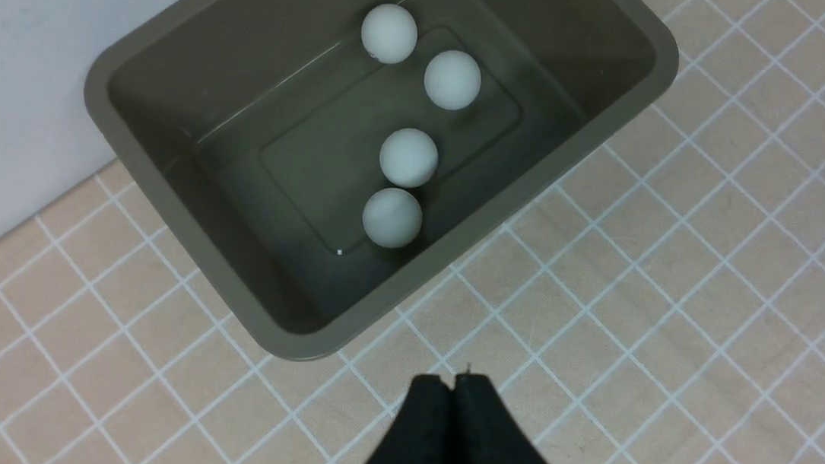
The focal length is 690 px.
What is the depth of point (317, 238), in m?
0.466
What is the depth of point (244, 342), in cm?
45.2
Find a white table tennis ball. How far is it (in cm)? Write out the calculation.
Position in the image: (390, 34)
Edges: (389, 4), (389, 63)
Size in the image = 63 - 4 = 59 px
Physical size ≈ 3.9 cm
Depth = focal length * physical size / size in the image = 690 * 3.9 / 59 = 45.6 cm
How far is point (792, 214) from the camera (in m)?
0.496
